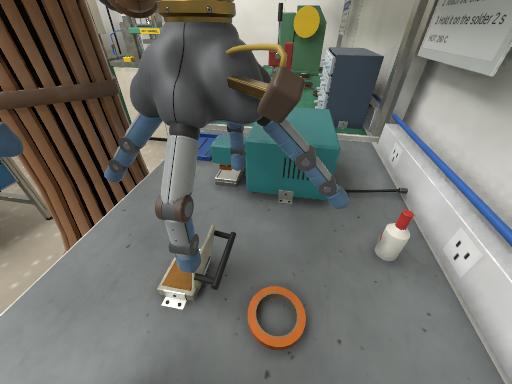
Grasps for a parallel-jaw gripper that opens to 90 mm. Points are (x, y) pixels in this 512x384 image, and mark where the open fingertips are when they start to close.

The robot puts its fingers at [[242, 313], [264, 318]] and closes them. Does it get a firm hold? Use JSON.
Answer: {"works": true}

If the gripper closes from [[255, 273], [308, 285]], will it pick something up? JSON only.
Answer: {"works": false, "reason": "misses"}

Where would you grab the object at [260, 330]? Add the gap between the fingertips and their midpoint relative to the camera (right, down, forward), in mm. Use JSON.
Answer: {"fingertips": [[286, 319], [312, 325]], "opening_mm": 37, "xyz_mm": [63, 189, 320]}

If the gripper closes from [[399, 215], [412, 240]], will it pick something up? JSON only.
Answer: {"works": true}

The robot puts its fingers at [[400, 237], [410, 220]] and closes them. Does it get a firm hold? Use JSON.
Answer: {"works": true}

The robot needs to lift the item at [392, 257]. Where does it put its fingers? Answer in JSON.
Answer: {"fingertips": [[389, 222], [411, 232]]}

